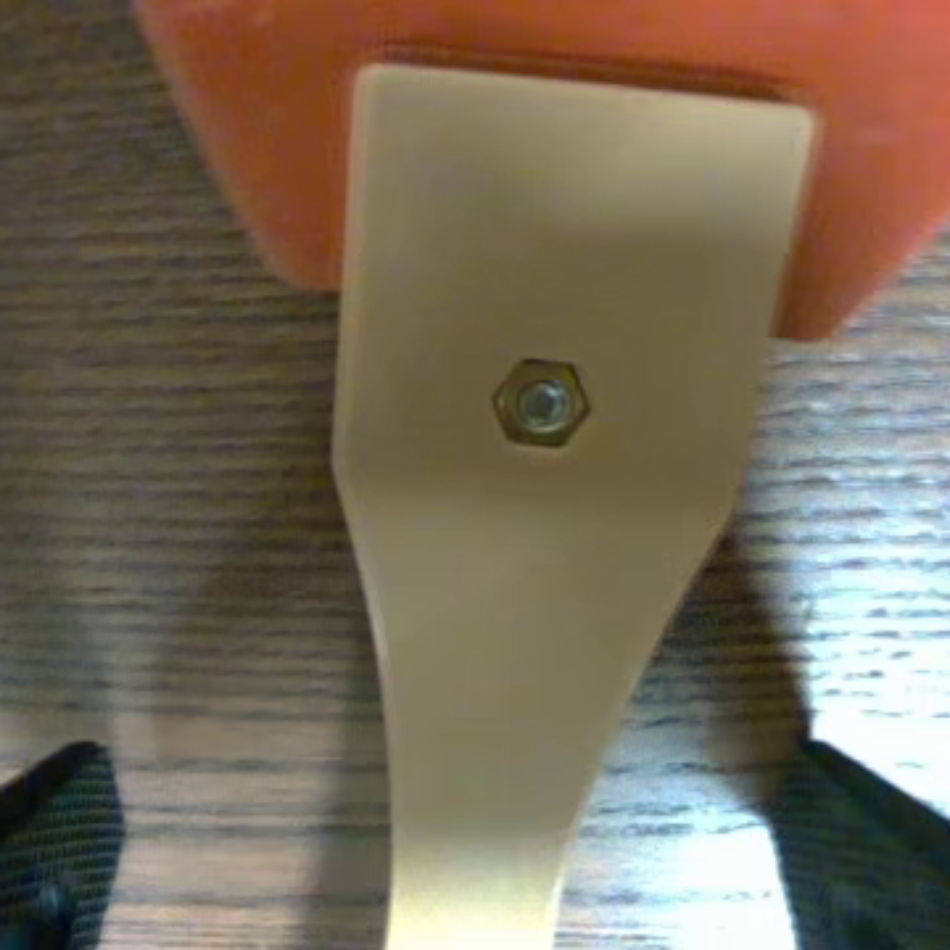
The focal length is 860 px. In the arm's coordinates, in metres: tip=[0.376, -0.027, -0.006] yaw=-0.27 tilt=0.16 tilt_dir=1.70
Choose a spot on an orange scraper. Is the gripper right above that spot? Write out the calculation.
Orange scraper: at (600, 188)
Going straight down, the gripper lands at: (441, 786)
Error right in the image ~ 0.013 m
Error up in the image ~ 0.063 m
Image right, in the arm's axes = (cos(yaw), sin(yaw)) = (cos(-0.27), sin(-0.27)) = (0.964, -0.267)
Image up, in the arm's axes = (-sin(yaw), cos(yaw)) = (0.267, 0.964)
Move = error right * image right + error up * image up = 0.013 * (0.964, -0.267) + 0.063 * (0.267, 0.964) = (0.029, 0.057) m
Goal = tip + move = (0.376, -0.027) + (0.029, 0.057) = (0.405, 0.030) m
Length of the move = sqrt(0.029**2 + 0.057**2) = 0.064 m
Lined up (within 0.02 m)? 0.064 >= 0.02, so no
